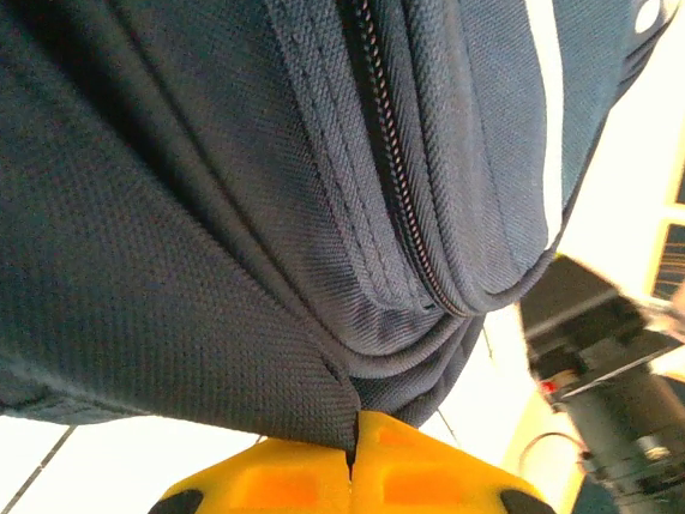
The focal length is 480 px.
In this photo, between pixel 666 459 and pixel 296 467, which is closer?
pixel 296 467

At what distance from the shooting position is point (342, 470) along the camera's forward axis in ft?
0.22

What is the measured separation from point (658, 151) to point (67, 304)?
70.9 centimetres

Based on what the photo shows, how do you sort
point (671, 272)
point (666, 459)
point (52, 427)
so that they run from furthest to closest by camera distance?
point (671, 272)
point (666, 459)
point (52, 427)

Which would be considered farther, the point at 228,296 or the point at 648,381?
the point at 648,381

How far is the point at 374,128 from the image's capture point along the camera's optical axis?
8.8cm

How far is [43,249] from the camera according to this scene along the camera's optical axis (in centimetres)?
5.8

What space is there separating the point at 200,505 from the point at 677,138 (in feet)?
2.26

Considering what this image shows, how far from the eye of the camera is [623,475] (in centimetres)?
25.2

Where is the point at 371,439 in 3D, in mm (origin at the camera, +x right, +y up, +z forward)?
(5, -30, 78)

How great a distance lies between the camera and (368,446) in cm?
7.5

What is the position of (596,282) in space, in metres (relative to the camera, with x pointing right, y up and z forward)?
(0.145, -0.014, 0.270)

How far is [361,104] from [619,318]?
24.1 centimetres

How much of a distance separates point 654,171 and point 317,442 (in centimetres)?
70.9

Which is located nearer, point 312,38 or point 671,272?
point 312,38

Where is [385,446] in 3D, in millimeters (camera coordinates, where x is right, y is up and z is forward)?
(7, -30, 76)

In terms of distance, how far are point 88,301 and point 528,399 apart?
33.02 inches

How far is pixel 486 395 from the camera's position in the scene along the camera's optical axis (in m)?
0.57

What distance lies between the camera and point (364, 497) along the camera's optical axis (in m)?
0.06

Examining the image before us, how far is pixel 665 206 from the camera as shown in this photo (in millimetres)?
668

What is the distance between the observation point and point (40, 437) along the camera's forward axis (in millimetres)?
151

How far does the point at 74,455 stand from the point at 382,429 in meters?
0.13

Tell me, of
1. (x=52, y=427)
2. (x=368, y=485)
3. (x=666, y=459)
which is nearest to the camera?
(x=368, y=485)
